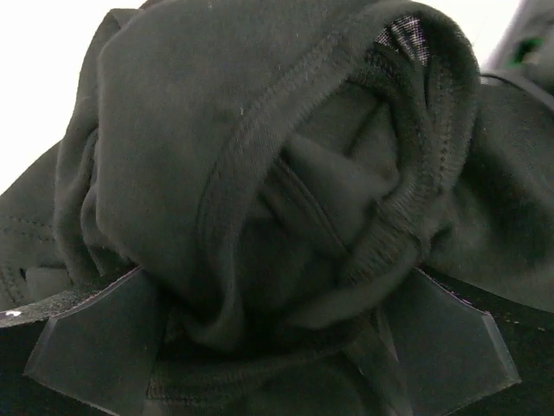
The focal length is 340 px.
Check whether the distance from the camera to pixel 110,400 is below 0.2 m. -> Yes.
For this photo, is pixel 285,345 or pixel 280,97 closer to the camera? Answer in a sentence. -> Of pixel 285,345 and pixel 280,97, the one in front from the camera's view is pixel 280,97.
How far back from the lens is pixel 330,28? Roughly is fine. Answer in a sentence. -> Relative to the camera, pixel 330,28 sits at a depth of 0.09 m.
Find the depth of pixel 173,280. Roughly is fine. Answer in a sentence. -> In this image, the depth of pixel 173,280 is roughly 0.10 m.
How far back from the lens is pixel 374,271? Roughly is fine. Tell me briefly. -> The photo places pixel 374,271 at a depth of 0.09 m.
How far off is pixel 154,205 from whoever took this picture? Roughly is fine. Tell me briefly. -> From the lens, pixel 154,205 is about 0.09 m away.
